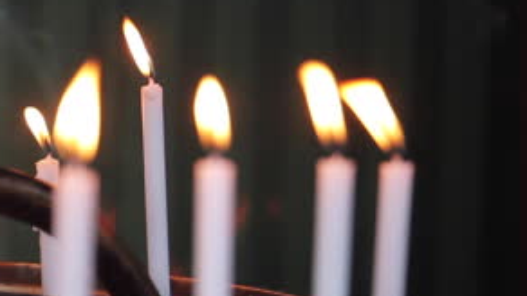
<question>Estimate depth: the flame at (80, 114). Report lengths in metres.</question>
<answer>0.568 metres</answer>
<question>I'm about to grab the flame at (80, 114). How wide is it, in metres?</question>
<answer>0.016 metres</answer>
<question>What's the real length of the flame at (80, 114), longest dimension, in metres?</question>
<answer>0.037 metres</answer>
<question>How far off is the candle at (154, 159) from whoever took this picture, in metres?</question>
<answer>0.790 metres</answer>
